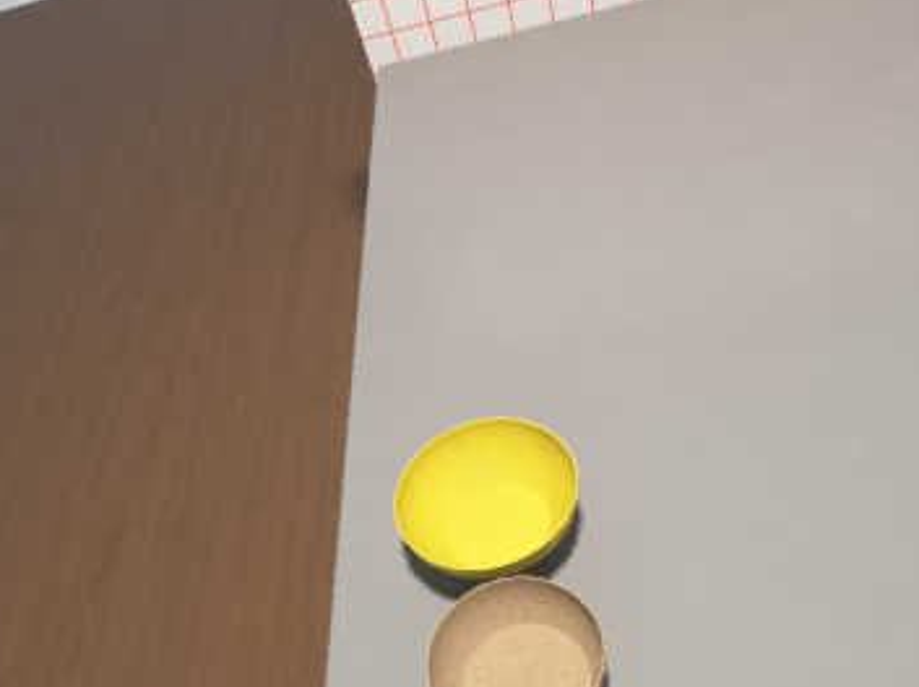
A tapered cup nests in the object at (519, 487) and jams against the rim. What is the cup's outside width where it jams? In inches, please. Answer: 6.0 in.
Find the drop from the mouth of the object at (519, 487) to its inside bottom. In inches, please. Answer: 2.0 in.
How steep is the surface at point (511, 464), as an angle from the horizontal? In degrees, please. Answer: 47°.
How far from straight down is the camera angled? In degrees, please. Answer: 48°.
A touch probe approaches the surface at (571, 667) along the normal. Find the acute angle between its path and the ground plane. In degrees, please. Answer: 89°.
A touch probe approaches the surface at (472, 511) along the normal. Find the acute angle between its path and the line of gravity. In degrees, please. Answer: 1°.
